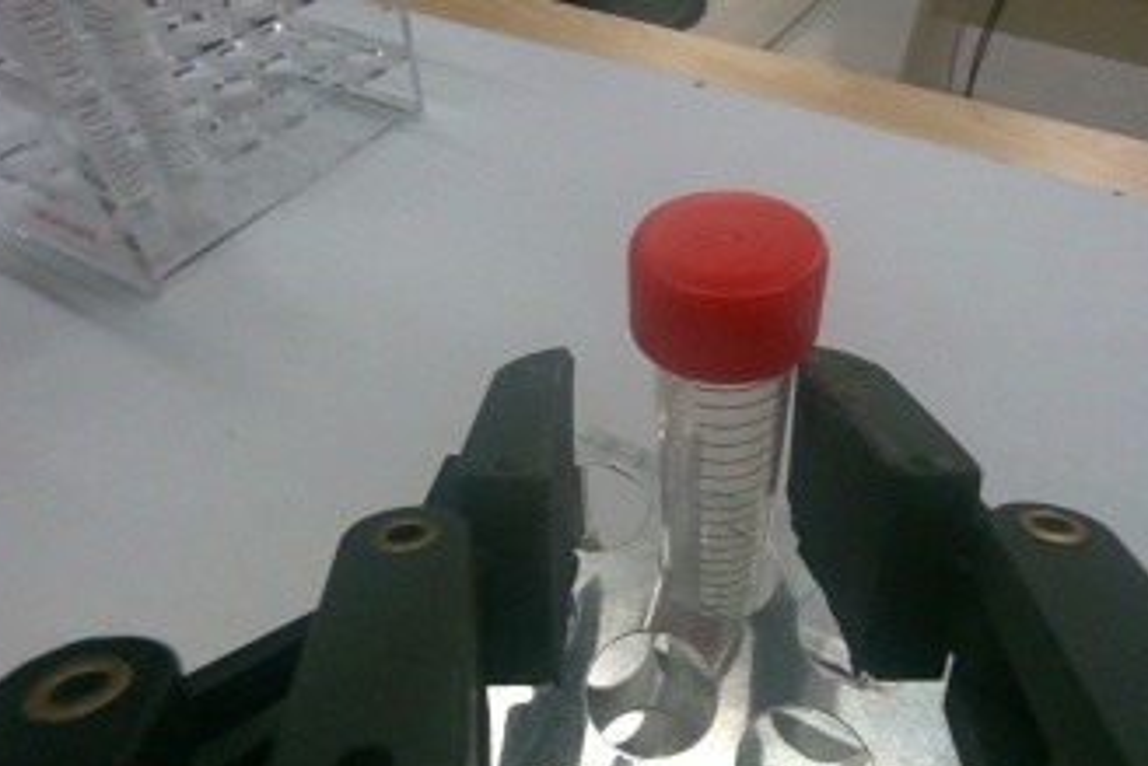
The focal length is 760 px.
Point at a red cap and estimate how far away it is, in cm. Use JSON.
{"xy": [726, 246], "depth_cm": 6.8}
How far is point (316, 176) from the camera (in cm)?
32.1
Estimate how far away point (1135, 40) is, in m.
1.211
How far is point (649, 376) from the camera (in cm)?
25.3
